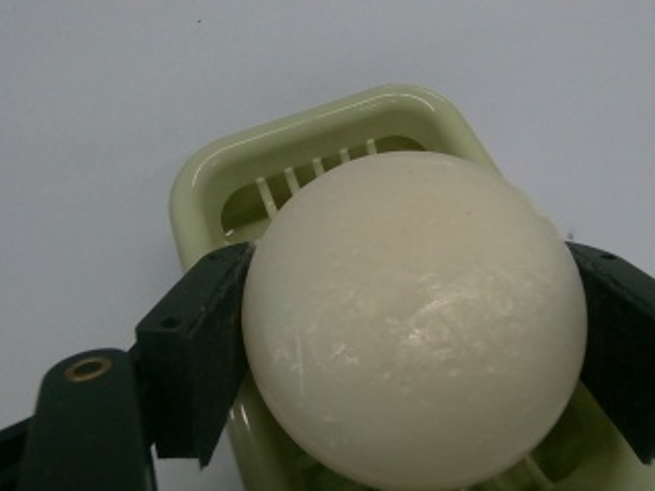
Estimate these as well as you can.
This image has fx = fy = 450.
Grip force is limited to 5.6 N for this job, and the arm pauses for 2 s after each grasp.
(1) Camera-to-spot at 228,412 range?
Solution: 3.2 inches.
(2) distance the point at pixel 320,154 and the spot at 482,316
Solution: 3.1 inches.
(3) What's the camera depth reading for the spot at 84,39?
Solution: 7.5 inches.
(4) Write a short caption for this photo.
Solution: A gripper's dark jaws on either side of a smooth, off-white round object over a pale green slotted dish.
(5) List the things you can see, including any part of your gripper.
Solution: round off-white object, pale green slotted dish, dark gripper jaws
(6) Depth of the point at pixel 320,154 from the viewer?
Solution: 5.2 inches.
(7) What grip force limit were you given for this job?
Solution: 5.6 N
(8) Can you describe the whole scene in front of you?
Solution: A smooth, shiny off-white round object is between my two dark gripper jaws. Beneath it is a pale green dish with rounded corners and slots. The surface around them is plain and light-coloured.
